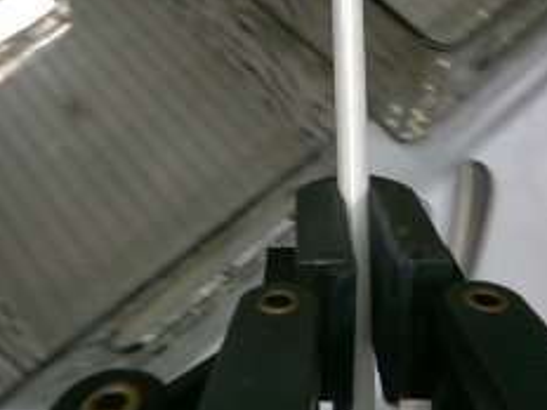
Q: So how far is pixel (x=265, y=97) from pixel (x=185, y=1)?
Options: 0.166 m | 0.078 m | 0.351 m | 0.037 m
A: 0.078 m
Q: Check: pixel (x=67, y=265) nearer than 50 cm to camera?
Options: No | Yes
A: Yes
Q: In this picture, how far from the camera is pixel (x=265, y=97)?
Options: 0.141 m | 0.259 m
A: 0.259 m
